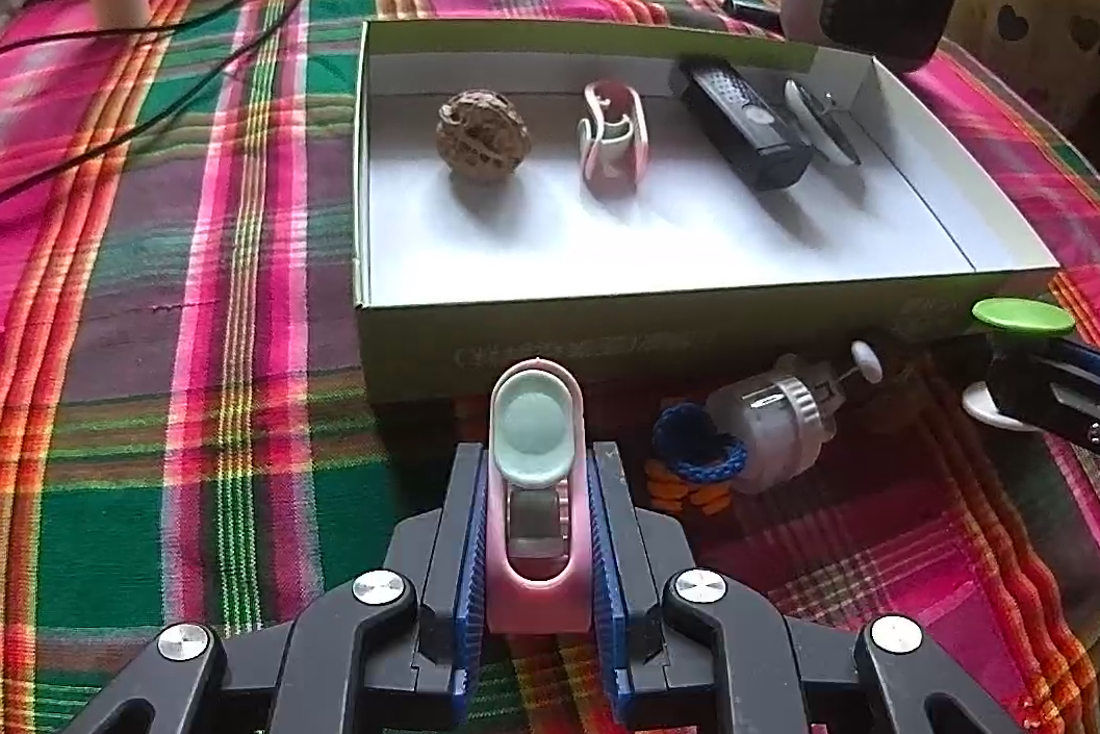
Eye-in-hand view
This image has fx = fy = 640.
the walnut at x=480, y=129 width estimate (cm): 2.8
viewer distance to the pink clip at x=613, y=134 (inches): 9.0
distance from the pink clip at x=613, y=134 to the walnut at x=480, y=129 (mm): 54
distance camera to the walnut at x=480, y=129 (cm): 20.1
